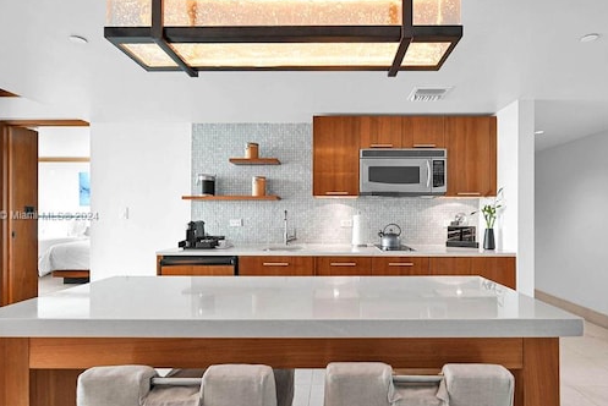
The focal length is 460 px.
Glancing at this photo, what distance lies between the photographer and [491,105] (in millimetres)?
4196

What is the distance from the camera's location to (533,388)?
1.33m

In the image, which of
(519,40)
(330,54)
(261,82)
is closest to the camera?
(330,54)

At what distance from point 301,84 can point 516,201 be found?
2.17 meters

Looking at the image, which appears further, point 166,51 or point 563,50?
point 563,50

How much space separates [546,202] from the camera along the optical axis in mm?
6498

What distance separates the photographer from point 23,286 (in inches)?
220

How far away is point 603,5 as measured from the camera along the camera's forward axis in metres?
2.14

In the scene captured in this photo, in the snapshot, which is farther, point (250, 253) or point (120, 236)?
point (120, 236)

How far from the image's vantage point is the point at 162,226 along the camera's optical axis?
522cm

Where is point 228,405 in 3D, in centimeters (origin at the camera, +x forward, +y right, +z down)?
(109, -18, 48)

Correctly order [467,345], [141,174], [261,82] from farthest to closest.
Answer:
1. [141,174]
2. [261,82]
3. [467,345]

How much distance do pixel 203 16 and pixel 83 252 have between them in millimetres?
7681

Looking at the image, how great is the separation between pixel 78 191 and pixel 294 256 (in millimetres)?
7551

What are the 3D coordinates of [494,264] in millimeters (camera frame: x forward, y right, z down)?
(4066, 1746, 566)

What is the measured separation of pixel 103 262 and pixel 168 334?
437cm

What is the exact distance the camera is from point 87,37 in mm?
2713

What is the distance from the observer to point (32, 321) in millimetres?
1351

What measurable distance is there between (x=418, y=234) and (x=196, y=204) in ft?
8.12

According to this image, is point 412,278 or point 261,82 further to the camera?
point 261,82

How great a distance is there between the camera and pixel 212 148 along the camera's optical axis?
5.15 m

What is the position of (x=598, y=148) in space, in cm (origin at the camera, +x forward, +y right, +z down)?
(527, 351, -65)

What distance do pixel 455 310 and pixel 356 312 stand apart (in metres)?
0.32
